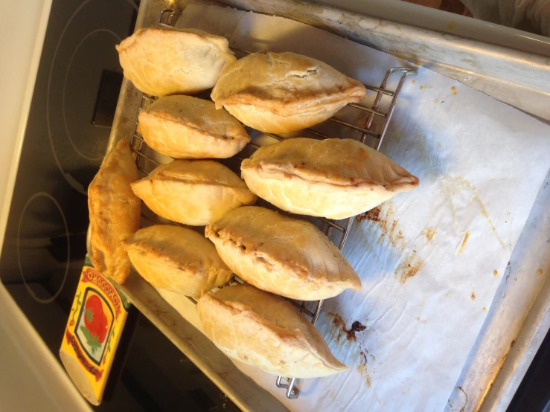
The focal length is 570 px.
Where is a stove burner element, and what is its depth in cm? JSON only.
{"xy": [18, 247], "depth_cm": 82.2}
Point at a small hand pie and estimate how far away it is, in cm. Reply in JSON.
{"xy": [325, 176], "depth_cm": 45.6}
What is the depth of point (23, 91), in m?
0.776
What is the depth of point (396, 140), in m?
0.516
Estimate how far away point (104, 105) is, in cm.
77.3
